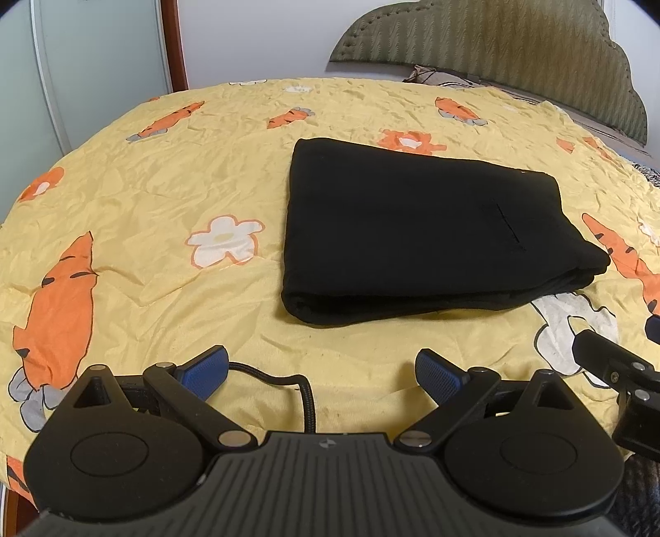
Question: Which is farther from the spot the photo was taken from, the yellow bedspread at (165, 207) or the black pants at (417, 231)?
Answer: The yellow bedspread

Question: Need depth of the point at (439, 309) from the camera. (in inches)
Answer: 7.1 inches

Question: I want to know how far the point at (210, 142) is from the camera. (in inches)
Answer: 15.0 inches

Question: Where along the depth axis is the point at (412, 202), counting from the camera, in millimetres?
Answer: 233 millimetres

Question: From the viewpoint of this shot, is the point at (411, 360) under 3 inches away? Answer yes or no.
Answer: No

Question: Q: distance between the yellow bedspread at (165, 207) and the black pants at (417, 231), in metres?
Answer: 0.234 metres

